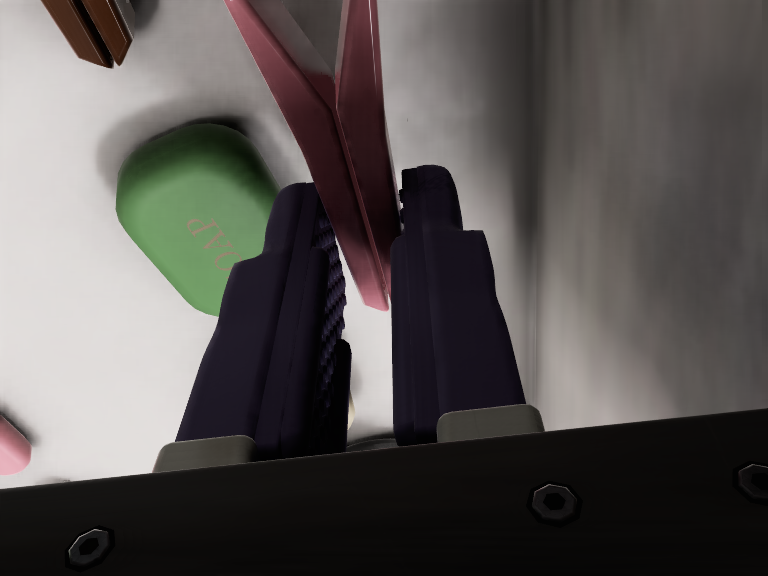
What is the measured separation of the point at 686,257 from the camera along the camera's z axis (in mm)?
133

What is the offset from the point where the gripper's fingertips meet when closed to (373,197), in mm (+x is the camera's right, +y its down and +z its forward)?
(1, -5, -20)

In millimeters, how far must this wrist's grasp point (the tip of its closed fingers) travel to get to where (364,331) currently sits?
92

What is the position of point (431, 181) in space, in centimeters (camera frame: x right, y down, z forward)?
(0.9, -2.1, 13.5)

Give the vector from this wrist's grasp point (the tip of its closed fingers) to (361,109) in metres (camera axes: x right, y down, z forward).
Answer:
(-0.001, -0.018, -0.035)

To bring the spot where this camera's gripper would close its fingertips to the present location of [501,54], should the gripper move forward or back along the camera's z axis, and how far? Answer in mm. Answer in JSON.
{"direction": "forward", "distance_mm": 24}

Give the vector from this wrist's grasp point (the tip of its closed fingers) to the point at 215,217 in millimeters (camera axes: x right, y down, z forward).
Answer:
(-39, -4, 16)

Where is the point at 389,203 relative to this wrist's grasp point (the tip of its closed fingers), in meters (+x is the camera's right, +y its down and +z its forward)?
(0.004, -0.004, -0.019)

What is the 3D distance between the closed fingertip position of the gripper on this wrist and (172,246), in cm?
5.5

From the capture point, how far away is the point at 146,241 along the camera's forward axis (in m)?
0.169

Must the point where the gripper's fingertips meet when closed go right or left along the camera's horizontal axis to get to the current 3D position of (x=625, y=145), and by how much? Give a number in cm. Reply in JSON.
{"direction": "right", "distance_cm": 5.4}

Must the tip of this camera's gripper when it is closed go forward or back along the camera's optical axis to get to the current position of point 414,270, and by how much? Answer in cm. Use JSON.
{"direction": "back", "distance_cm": 4.1}

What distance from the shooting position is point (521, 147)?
20.0cm

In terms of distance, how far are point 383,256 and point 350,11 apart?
0.177 feet

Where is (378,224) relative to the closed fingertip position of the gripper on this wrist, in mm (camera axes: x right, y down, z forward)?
(2, 0, -15)

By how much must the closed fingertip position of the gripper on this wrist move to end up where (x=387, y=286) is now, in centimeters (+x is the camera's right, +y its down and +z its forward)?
(0.4, 1.3, 0.0)

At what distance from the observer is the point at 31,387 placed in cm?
22.1

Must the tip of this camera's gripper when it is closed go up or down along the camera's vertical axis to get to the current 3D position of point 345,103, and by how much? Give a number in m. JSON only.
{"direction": "up", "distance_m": 0.019}
